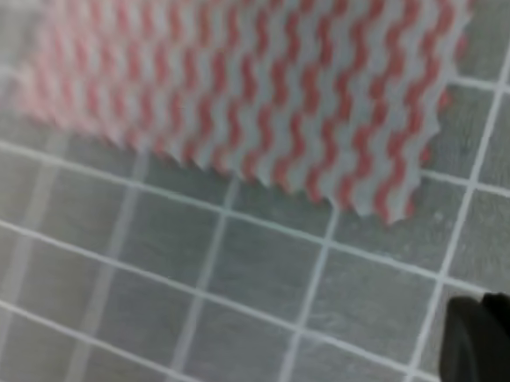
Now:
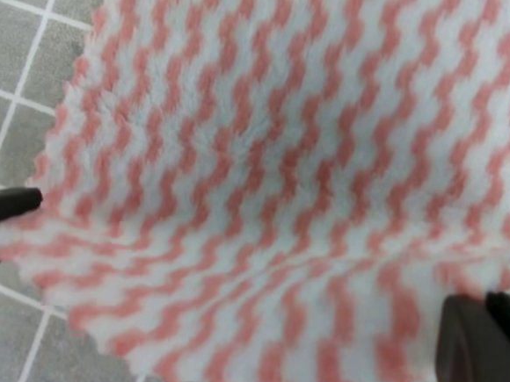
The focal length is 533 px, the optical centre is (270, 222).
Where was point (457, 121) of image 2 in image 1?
out of view
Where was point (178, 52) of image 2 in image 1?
out of view
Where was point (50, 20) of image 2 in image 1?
out of view
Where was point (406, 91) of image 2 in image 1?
out of view
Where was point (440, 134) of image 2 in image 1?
out of view
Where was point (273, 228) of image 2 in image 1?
out of view
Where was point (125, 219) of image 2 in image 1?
out of view
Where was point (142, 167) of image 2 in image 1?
out of view
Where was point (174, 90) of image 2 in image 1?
out of view
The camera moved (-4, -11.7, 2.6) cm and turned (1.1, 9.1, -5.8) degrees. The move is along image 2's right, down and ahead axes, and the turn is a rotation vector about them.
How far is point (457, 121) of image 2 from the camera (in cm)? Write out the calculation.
In image 1: out of view, so can't triangulate
Depth by eye ≈ 16.9 cm
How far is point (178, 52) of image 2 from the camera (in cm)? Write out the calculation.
In image 1: out of view, so can't triangulate
Depth by eye ≈ 18.1 cm
